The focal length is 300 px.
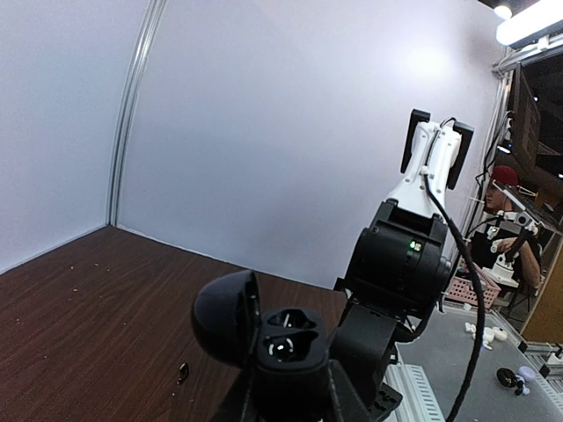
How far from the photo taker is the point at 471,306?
82.5 cm

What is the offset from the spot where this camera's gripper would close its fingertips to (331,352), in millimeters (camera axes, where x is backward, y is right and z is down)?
(-89, 27, 35)

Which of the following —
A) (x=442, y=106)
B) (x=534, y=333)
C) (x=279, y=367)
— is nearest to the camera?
(x=279, y=367)

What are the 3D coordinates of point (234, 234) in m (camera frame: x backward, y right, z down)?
(-0.803, -0.150, 0.039)

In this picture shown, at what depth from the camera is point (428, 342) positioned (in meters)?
0.58

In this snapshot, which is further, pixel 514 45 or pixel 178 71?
pixel 178 71

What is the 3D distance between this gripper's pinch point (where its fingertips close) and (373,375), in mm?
111

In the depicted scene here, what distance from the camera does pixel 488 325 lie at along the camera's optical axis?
27.52 inches

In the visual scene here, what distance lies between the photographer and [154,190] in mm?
798

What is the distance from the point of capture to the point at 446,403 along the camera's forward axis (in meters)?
0.39

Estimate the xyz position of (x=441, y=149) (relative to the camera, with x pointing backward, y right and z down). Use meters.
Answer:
(-0.308, 0.177, -0.083)

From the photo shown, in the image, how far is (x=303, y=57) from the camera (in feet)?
2.26

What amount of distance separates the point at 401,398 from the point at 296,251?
55.2 cm

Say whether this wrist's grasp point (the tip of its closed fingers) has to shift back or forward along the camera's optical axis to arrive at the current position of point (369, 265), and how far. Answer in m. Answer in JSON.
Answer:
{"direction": "forward", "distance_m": 0.143}

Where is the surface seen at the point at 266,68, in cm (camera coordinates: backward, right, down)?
(-70.3, -6.0, -39.6)

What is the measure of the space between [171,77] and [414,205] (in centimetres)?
75.5

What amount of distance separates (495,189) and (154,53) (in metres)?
1.03

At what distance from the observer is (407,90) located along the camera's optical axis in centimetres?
68.3

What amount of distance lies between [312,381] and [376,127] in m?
0.74

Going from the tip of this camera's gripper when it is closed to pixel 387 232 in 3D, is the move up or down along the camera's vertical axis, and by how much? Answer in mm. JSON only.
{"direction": "up", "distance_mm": 42}

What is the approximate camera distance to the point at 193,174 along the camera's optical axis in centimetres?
77.9

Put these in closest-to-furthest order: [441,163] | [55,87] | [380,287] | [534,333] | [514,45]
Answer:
[380,287], [441,163], [55,87], [514,45], [534,333]

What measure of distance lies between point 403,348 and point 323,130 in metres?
0.55

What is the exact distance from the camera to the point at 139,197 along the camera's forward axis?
80.7 cm

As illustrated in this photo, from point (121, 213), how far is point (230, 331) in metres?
0.90

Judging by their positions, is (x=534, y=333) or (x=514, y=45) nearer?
(x=514, y=45)

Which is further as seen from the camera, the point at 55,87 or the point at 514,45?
the point at 514,45
